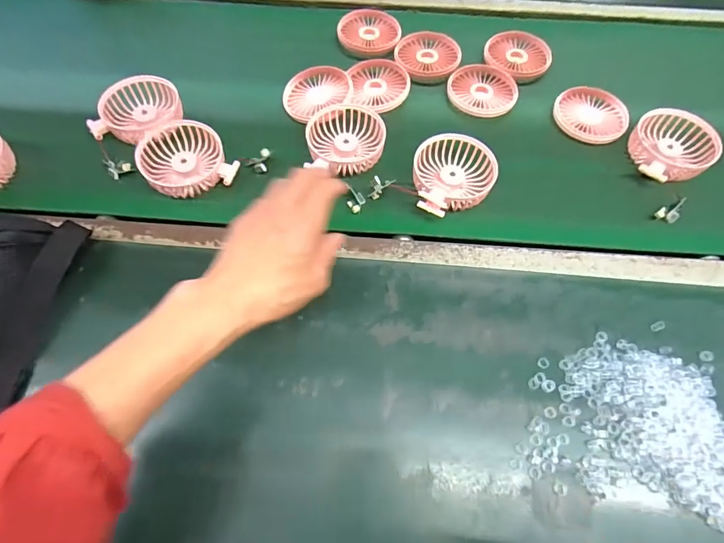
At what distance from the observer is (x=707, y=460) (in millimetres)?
342

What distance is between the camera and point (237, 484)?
34.1 cm

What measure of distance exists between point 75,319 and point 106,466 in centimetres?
22.3

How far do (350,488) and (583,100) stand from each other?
0.522 metres

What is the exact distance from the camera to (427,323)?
0.395m

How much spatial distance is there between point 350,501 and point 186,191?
1.149 feet

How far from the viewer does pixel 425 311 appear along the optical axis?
40.0cm

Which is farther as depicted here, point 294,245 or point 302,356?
point 302,356

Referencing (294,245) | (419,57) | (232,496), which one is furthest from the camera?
(419,57)

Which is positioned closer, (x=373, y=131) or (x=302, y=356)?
(x=302, y=356)

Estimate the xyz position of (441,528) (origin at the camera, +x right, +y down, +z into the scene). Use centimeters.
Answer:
(6.1, 19.8, 32.4)

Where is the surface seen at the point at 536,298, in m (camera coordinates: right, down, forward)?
(0.168, 0.026, 0.409)

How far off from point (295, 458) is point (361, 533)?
0.250ft

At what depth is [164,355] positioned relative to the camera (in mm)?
251

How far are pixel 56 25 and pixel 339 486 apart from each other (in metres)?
0.884

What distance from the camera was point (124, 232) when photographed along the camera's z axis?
0.429 m

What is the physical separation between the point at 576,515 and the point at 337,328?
0.242 meters

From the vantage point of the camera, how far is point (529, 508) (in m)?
0.328

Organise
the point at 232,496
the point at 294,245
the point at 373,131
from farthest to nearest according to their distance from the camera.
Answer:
the point at 373,131 > the point at 232,496 > the point at 294,245

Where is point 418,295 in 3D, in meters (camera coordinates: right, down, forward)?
(0.054, 0.023, 0.407)

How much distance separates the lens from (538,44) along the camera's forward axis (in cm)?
57.2

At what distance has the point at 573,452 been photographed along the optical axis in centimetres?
34.8

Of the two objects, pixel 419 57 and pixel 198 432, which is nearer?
pixel 198 432
